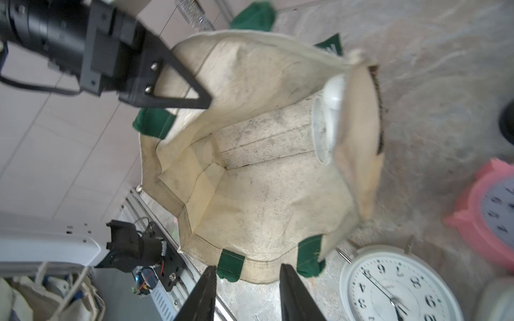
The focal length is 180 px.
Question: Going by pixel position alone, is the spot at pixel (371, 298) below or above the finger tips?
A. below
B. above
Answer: A

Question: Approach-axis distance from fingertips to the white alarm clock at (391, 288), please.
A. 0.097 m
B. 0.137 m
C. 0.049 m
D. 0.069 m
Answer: D

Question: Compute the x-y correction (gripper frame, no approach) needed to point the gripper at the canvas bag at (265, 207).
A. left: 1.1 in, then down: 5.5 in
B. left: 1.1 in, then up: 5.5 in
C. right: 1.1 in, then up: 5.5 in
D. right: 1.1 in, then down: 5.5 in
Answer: D

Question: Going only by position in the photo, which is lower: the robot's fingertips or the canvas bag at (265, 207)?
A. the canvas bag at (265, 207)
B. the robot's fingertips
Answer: B

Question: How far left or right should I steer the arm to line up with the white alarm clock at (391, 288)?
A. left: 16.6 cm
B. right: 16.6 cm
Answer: B

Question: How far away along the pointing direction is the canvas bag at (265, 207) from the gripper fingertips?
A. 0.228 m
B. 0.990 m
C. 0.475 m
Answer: A

